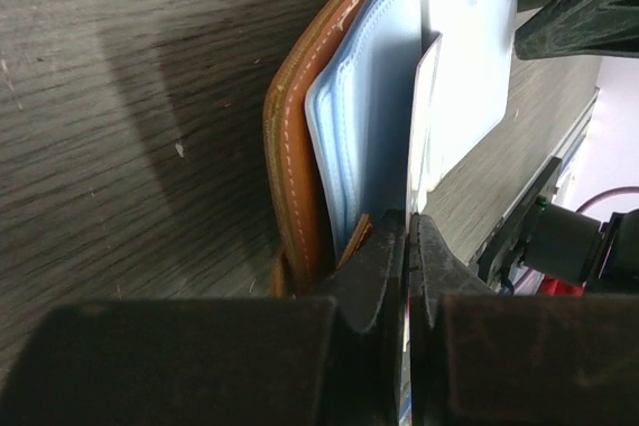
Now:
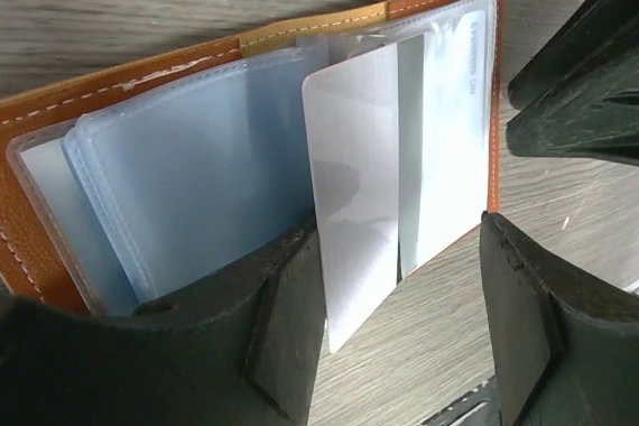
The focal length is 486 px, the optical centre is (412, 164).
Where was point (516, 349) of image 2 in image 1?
on the gripper
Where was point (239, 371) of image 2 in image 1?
on the gripper
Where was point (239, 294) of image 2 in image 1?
on the gripper
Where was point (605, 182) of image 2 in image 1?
[541, 70]
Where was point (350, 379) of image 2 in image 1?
hidden
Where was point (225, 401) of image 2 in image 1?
on the gripper
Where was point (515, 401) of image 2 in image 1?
on the gripper
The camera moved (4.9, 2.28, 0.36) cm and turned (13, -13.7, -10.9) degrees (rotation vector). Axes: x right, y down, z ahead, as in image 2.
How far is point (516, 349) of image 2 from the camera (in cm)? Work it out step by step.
Match in image 1: it moves with the camera, so can't triangulate
Depth ≈ 9.8 cm
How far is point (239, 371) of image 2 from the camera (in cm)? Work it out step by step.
Match in image 1: it moves with the camera, so can't triangulate
Depth ≈ 7.0 cm
